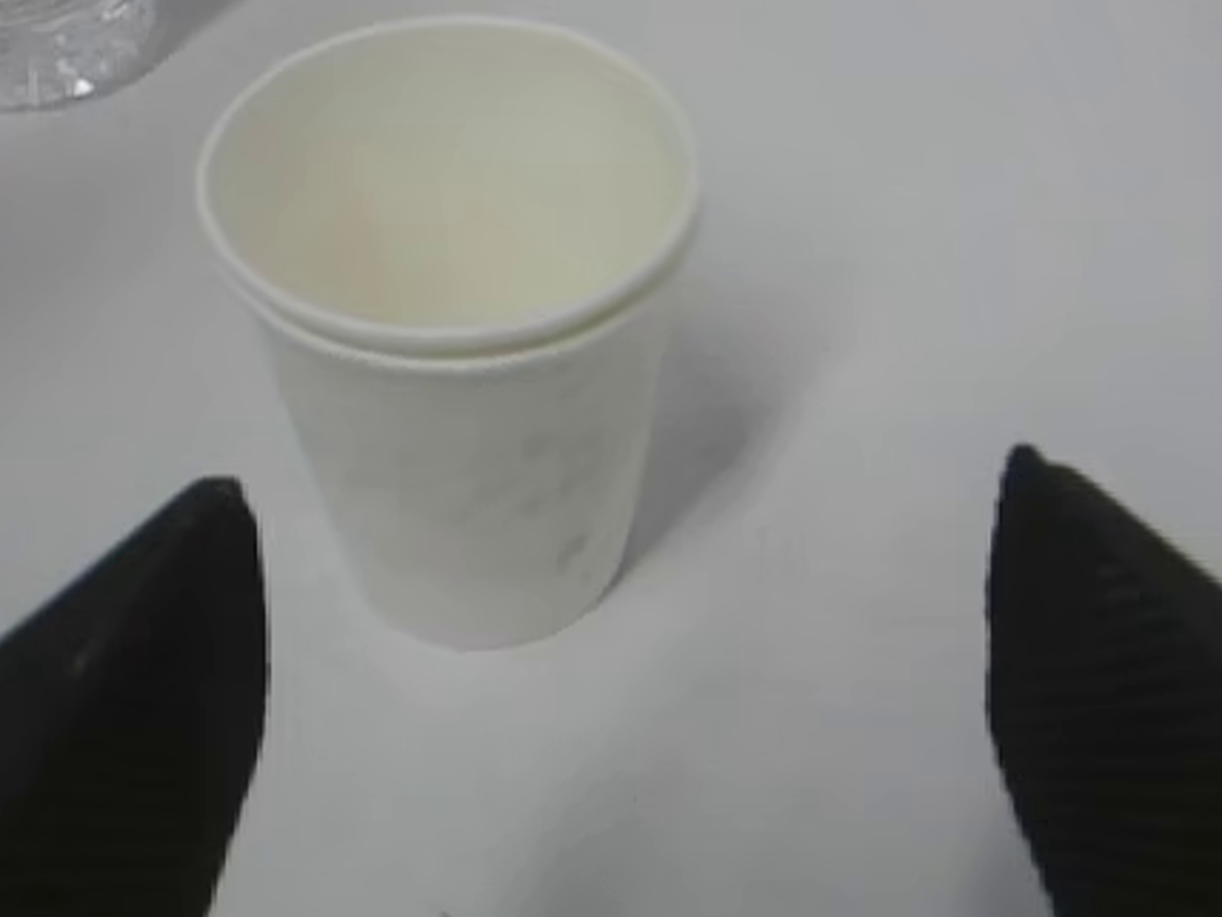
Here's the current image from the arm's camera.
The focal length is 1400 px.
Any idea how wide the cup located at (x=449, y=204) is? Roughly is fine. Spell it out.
Sixty-six millimetres
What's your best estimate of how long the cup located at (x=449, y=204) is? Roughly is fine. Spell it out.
One hundred two millimetres
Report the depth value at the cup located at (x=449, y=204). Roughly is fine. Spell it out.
Two hundred forty millimetres
